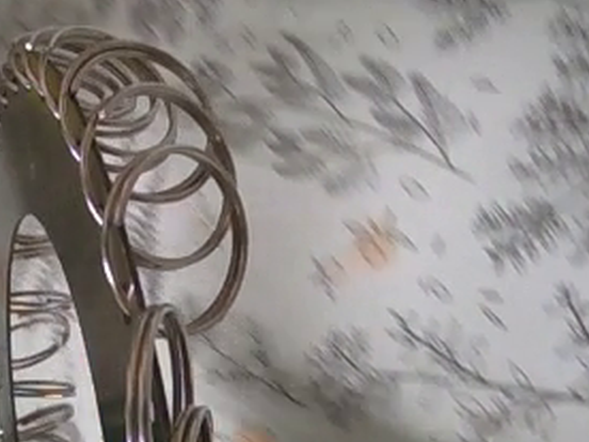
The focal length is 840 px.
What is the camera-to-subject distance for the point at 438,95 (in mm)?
192

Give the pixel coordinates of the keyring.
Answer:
(48, 231)

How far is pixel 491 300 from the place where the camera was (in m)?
0.182

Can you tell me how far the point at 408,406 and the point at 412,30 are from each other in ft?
0.281

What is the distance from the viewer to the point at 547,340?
0.173m

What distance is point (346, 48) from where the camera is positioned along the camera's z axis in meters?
0.211

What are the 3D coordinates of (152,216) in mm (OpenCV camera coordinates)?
(-46, -1, 264)

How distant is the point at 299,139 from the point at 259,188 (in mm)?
19

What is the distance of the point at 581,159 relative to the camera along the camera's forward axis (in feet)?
0.556

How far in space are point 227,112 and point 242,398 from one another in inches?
3.20

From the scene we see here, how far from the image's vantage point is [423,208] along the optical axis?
19.4cm

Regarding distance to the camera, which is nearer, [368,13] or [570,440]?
[570,440]

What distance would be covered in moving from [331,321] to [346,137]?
0.046 meters

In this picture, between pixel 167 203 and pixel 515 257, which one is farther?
pixel 167 203

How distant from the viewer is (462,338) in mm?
186

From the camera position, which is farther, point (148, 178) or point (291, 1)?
point (148, 178)

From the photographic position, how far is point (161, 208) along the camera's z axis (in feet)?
0.854

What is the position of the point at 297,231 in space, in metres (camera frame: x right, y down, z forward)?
(0.000, 0.003, 0.220)
